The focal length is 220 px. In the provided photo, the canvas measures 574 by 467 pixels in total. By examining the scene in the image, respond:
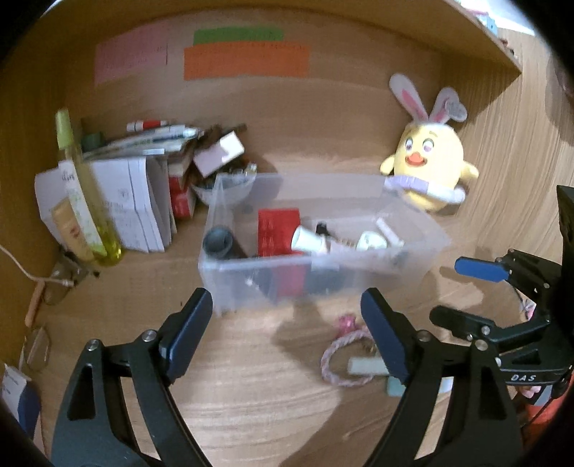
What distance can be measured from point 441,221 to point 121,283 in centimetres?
55.1

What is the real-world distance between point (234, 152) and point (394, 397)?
0.354 meters

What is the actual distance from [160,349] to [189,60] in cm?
38.4

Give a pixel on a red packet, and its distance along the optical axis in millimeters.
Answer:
(278, 230), 275 millimeters

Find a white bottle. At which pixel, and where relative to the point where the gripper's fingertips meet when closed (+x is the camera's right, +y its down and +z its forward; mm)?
(305, 240), offset (17, -28, 70)

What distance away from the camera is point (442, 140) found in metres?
0.295

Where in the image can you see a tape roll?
[371,240]

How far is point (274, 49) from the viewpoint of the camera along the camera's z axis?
0.268 metres

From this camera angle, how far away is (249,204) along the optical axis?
308 mm

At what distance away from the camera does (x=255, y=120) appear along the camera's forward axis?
343mm

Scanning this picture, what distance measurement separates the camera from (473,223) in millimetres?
334

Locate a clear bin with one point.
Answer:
(316, 284)

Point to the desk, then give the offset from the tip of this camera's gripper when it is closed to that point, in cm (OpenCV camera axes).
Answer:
(251, 413), offset (-2.8, 11.1, 0.1)

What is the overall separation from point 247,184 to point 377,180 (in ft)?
0.652

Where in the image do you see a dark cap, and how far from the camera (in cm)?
[217,243], 15.9 cm

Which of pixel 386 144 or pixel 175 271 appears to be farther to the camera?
pixel 386 144

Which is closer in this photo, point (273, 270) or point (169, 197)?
point (273, 270)

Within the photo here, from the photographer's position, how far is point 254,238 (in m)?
0.300

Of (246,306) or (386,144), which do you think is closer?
(246,306)

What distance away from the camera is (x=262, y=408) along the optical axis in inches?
5.34

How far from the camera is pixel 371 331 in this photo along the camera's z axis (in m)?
0.094

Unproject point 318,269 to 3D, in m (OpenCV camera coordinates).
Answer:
(0.026, 0.031, 0.182)

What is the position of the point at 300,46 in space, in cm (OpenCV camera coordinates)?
(2.3, -30.9, 27.1)
